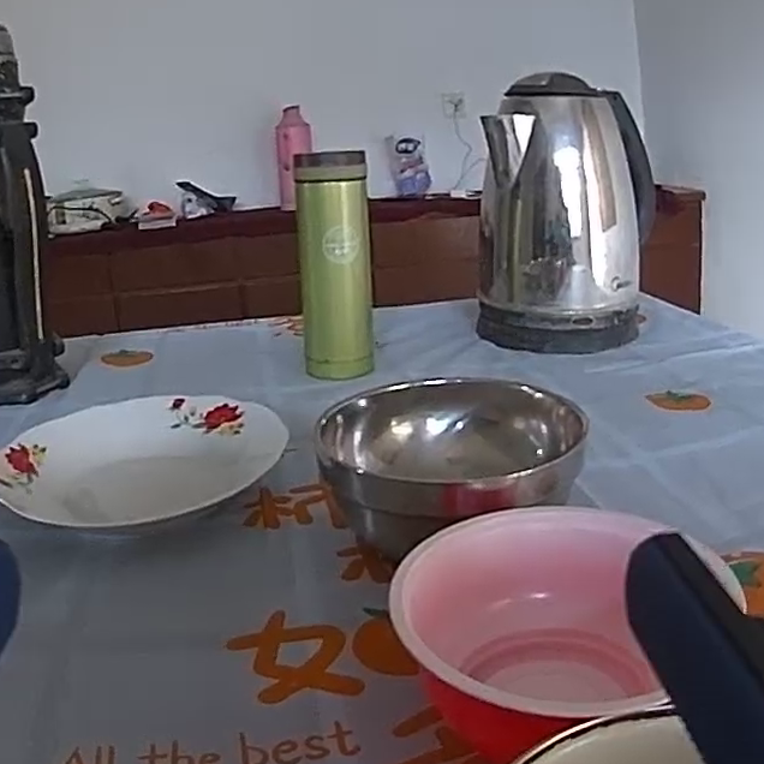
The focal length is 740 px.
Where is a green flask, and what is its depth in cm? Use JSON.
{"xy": [332, 263], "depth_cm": 58.7}
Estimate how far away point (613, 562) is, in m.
0.25
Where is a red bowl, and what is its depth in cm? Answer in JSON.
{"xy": [532, 642], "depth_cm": 25.4}
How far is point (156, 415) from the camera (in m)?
0.48
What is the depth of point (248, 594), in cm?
31.5
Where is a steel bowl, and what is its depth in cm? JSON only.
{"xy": [446, 453], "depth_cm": 36.1}
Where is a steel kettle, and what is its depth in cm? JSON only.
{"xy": [561, 218], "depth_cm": 62.2}
